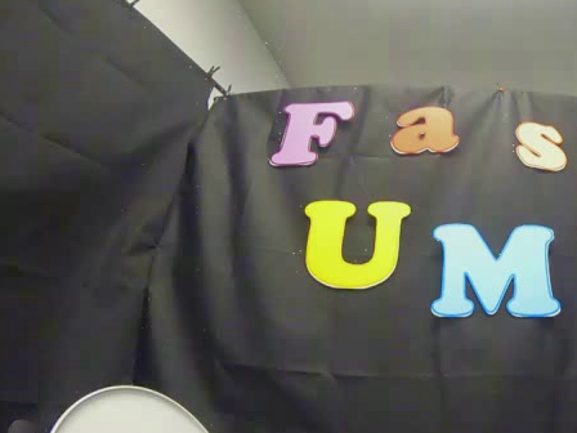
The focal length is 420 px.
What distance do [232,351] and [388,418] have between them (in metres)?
0.493

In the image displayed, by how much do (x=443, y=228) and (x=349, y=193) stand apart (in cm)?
32.3

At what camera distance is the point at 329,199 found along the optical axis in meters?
1.322

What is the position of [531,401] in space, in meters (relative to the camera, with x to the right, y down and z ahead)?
(0.594, 0.533, 0.836)

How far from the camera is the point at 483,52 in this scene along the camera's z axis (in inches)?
86.97

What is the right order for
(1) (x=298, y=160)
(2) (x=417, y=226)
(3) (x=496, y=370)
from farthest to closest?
1. (1) (x=298, y=160)
2. (2) (x=417, y=226)
3. (3) (x=496, y=370)

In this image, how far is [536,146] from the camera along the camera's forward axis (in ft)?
3.931

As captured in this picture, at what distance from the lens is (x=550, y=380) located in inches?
33.19

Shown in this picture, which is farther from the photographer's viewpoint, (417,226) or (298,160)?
(298,160)

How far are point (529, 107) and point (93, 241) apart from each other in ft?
4.893

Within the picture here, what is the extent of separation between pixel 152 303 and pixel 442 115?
1179 mm

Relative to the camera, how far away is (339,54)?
2587 mm

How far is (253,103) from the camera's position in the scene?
1.624 meters

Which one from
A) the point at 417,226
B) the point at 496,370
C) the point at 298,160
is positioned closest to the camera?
the point at 496,370

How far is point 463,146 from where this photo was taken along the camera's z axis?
1.282 metres

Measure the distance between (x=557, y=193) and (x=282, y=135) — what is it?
0.949 m

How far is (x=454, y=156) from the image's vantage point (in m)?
1.270

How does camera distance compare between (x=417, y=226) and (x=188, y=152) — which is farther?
(x=188, y=152)

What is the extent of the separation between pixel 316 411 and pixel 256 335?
0.972 feet

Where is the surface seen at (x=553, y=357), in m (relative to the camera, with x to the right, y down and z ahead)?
(0.670, 0.409, 0.870)

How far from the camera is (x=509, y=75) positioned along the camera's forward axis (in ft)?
7.440

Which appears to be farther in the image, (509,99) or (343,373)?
(509,99)

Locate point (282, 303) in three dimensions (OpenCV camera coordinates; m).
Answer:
(-0.022, 0.278, 1.191)
